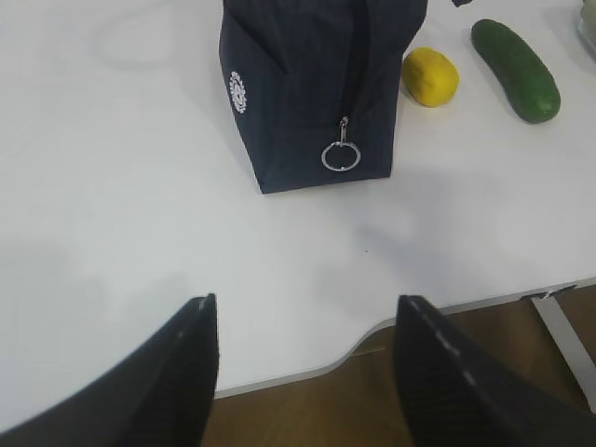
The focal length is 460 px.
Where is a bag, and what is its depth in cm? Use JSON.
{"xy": [311, 67], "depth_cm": 28.7}
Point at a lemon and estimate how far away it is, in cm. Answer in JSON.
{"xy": [429, 74], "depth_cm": 43.2}
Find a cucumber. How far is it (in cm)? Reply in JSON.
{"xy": [526, 79], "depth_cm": 44.3}
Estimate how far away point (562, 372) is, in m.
0.914
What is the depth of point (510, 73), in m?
0.458
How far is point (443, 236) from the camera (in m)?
0.360
